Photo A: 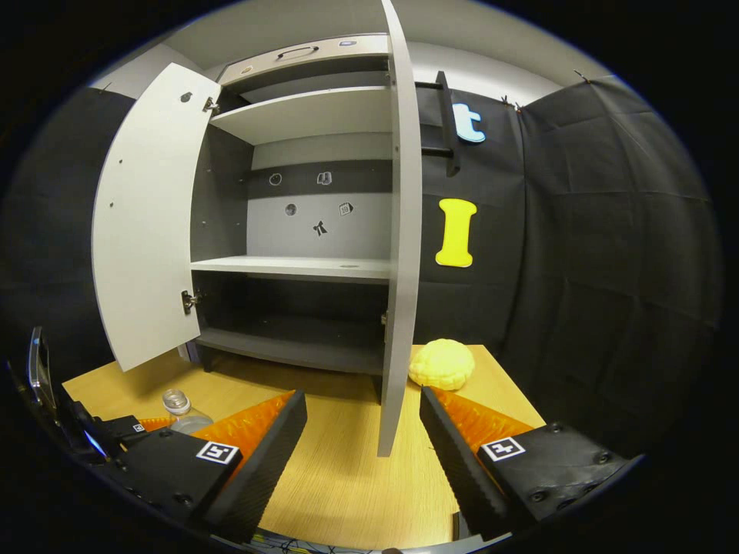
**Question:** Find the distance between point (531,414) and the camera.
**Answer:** approximately 41.2 centimeters

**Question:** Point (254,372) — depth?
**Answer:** approximately 58.2 centimeters

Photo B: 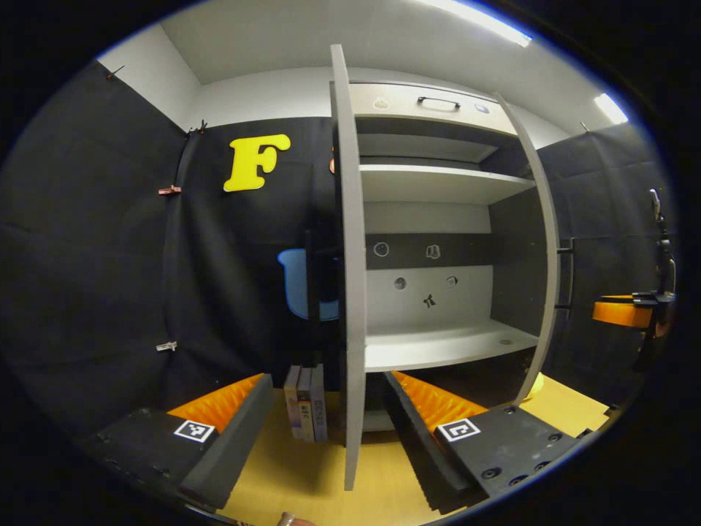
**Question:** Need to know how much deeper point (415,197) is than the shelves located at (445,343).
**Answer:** approximately 12.3 centimeters

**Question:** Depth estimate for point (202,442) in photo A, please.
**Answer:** approximately 5.8 centimeters

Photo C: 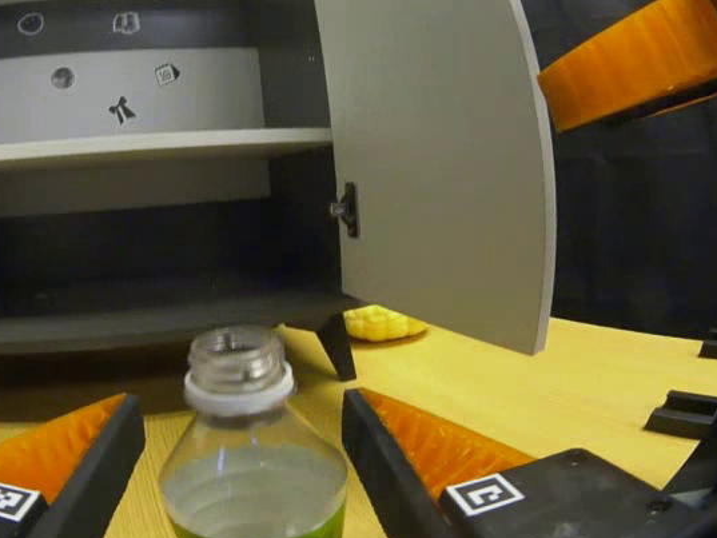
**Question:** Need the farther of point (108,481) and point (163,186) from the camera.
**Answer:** point (163,186)

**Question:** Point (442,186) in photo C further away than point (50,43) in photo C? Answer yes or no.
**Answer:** no

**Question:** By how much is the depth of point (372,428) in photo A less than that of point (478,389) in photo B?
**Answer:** 14.5 centimeters

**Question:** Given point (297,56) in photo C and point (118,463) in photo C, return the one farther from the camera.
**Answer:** point (297,56) in photo C

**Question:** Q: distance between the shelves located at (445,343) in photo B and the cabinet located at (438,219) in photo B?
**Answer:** approximately 43.2 centimeters

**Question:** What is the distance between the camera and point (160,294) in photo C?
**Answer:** approximately 51.5 centimeters

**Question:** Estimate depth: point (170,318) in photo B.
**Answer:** approximately 70.6 centimeters

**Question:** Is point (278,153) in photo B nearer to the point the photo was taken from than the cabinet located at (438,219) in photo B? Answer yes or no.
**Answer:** no

